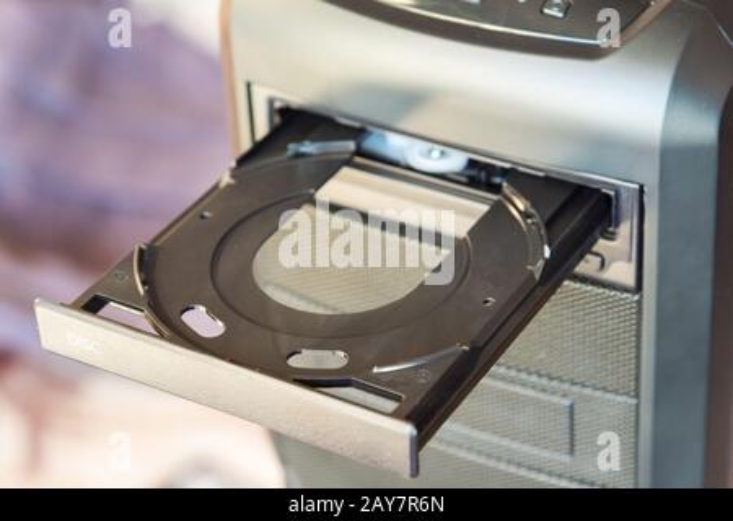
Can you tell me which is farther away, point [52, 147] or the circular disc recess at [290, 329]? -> Point [52, 147] is the farther one.
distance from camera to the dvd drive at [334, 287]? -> Roughly 82.0 cm.
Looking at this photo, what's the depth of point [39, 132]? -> Looks like 104.1 cm.
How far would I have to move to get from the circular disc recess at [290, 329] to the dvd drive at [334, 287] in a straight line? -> I'd say 4.6 cm.
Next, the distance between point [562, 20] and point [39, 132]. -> Looks like 31.1 cm.
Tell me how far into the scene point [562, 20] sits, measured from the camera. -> Approximately 81.0 cm.
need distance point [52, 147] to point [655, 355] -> I get 32.1 cm.
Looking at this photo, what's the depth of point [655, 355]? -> Around 83.9 cm.
